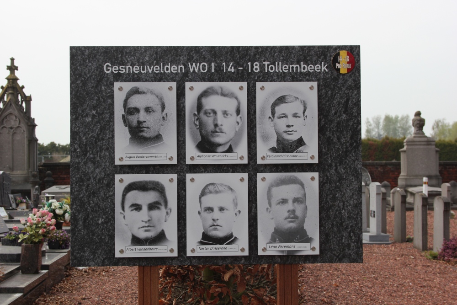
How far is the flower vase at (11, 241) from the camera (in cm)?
645.3
